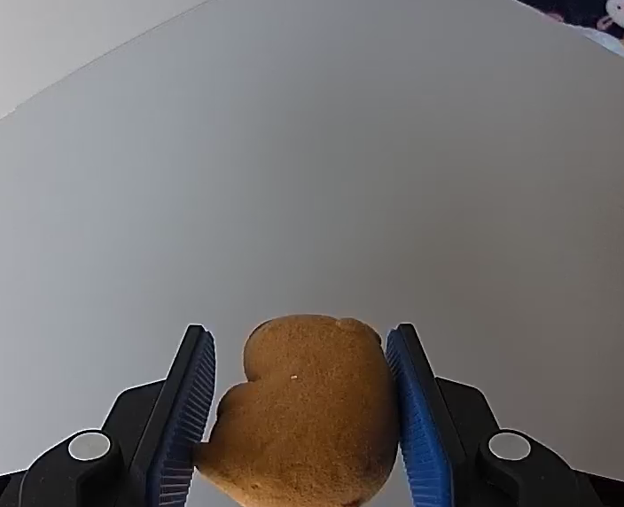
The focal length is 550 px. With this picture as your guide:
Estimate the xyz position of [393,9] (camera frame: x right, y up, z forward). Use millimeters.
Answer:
(53, 156, 325)

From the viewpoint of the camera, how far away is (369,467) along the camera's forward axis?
91 mm

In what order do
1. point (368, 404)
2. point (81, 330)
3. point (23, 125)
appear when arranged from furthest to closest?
point (23, 125) > point (81, 330) > point (368, 404)

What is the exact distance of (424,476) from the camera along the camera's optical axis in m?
0.085

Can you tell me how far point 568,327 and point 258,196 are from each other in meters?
0.141

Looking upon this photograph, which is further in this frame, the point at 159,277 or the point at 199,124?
the point at 199,124

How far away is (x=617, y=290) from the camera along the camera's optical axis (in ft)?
0.703

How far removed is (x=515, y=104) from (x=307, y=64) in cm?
11.7

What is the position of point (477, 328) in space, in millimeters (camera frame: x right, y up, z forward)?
(63, -29, 202)

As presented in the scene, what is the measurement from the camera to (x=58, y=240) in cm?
21.3

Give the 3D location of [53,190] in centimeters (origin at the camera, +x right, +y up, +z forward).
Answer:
(-11.7, 2.8, 22.8)

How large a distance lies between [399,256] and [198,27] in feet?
0.623

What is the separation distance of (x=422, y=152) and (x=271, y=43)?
0.368ft

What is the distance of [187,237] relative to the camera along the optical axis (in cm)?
21.8

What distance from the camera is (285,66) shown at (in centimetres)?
28.4

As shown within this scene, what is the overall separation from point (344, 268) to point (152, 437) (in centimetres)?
14.0

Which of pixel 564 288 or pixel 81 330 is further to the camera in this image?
pixel 564 288

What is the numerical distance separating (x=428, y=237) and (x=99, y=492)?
178mm

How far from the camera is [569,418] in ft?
0.596

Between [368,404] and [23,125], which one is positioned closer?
[368,404]

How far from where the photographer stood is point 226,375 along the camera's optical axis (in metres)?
0.187

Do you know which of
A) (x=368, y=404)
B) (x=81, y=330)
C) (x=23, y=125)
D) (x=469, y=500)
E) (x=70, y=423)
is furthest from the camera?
(x=23, y=125)

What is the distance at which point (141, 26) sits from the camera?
0.962ft
